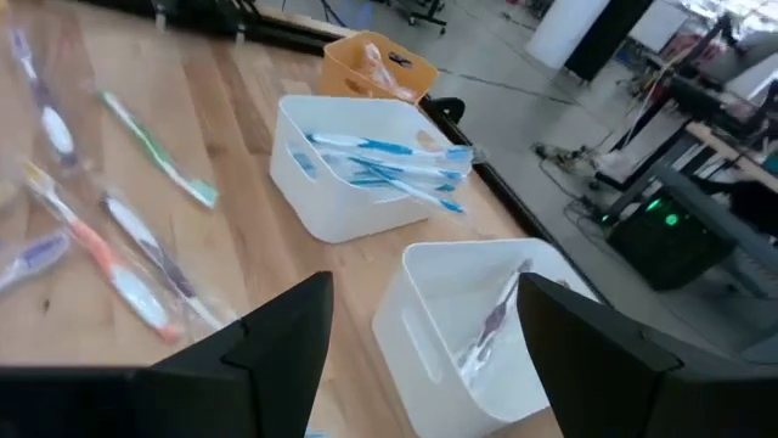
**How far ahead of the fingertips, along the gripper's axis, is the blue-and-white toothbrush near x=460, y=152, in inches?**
12.8 inches

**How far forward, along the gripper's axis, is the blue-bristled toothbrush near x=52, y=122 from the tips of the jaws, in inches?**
9.7 inches

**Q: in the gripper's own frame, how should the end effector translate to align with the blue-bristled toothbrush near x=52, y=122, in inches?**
Left 11.8 inches; up 0.7 inches

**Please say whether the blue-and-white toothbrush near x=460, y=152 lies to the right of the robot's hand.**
Yes

